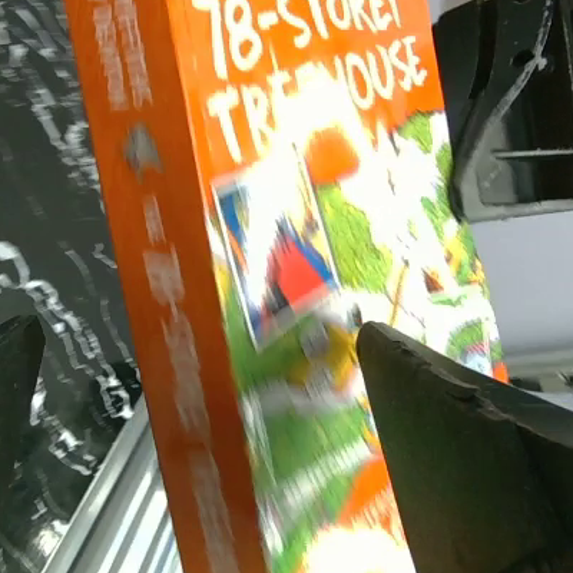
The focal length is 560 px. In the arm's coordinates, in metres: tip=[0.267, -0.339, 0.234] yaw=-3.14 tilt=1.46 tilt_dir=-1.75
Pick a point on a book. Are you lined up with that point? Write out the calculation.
Book: pixel (255, 56)
Spot straight below the gripper: (198, 331)
Error right in the picture ≈ -0.031 m (measured parallel to the ground, though from here the point appears right of the landing spot)
Error up in the picture ≈ 0.053 m
Picture right, in the arm's axes = (cos(yaw), sin(yaw)) = (cos(-3.14), sin(-3.14)) = (-1.000, -0.002)
Picture up, in the arm's axes = (-sin(yaw), cos(yaw)) = (0.002, -1.000)
Move = error right × picture right + error up × picture up = -0.031 × (-1.000, -0.002) + 0.053 × (0.002, -1.000) = (0.031, -0.053) m
Goal = tip + move = (0.267, -0.339) + (0.031, -0.053) = (0.298, -0.392) m
Length of the move = √(0.031² + (-0.053)²) = 0.061 m
Lined up (within 0.02 m)? 0.061 ≥ 0.02, so no
